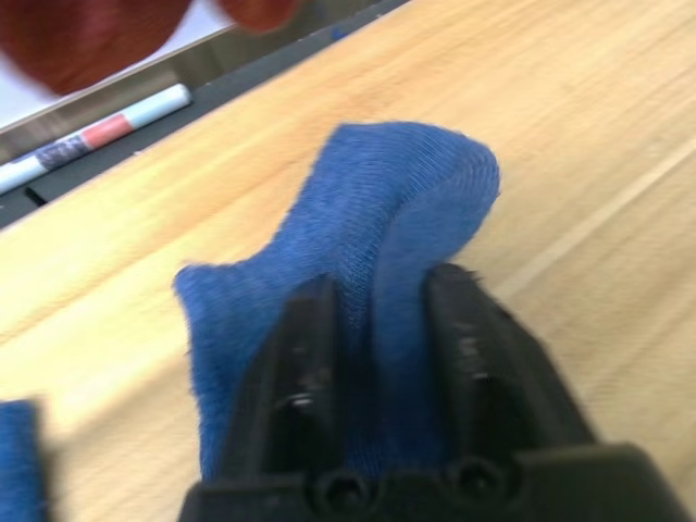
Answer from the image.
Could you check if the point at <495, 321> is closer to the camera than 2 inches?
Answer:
No
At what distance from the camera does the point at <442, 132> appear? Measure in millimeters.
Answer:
119
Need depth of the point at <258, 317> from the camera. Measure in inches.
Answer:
4.1
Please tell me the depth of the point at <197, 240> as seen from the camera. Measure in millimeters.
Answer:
155
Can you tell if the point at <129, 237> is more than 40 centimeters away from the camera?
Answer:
No
